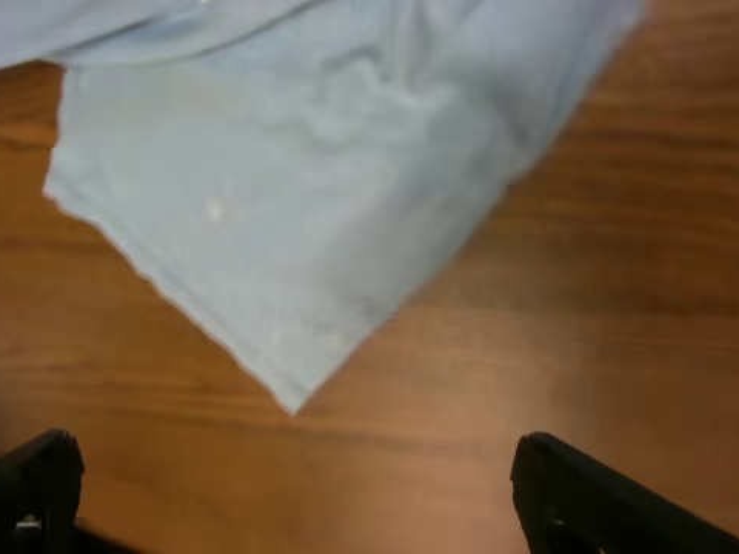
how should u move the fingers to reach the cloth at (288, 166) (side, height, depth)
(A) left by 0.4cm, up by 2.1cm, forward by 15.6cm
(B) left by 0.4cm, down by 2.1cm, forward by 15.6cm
A
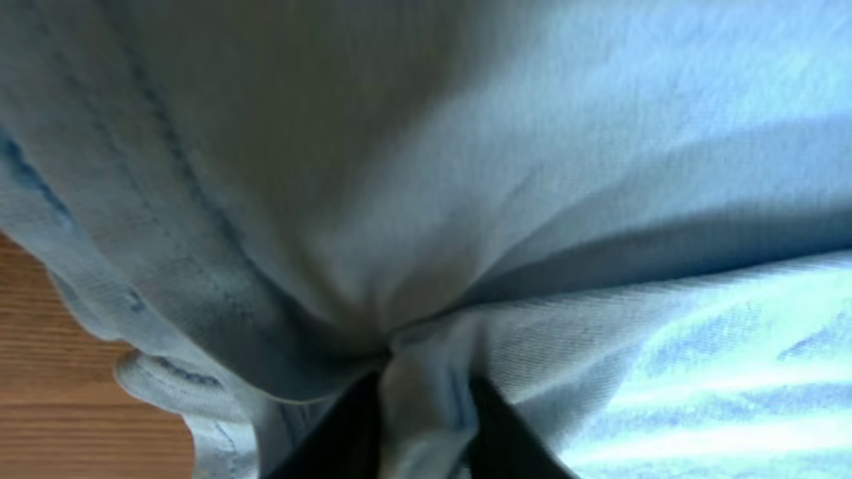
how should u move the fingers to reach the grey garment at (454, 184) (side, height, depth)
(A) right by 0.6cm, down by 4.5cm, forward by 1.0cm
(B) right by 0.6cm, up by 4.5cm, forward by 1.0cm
B
